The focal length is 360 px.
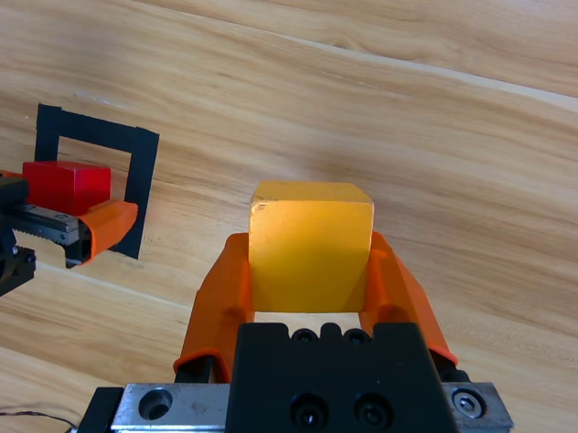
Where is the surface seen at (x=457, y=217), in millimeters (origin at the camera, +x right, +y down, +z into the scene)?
(120, 1, 253)

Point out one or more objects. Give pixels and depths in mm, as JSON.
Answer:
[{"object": "yellow cube", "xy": [310, 246], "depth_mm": 122}]

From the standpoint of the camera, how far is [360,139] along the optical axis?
25.3 cm

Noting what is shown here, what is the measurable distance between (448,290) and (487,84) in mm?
145

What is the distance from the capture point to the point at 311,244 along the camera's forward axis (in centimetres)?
12.1

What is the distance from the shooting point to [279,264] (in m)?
0.123

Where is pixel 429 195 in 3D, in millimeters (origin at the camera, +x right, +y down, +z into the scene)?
(99, -15, 253)

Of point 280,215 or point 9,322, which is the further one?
point 9,322

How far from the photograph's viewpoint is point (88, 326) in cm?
30.7

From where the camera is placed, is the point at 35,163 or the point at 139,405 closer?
the point at 139,405

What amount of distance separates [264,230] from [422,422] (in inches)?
2.92

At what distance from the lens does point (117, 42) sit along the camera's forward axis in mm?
265

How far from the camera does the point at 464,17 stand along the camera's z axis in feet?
0.764

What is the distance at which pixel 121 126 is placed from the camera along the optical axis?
0.275m

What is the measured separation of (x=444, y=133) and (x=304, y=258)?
0.572 feet

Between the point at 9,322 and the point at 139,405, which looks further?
the point at 9,322

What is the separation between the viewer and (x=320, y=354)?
0.074m

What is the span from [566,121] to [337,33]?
0.532 ft
